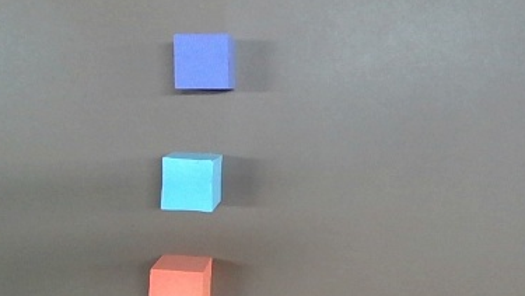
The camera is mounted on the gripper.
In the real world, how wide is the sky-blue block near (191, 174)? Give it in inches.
About 3 inches across.
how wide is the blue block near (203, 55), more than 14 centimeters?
No.
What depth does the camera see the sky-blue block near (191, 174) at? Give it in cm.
It's about 60 centimeters away.
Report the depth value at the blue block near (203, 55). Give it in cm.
59 centimeters, roughly.
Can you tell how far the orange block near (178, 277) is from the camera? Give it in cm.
I'd estimate 62 centimeters.
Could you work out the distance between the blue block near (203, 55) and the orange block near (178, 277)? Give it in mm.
Somewhere around 253 millimeters.
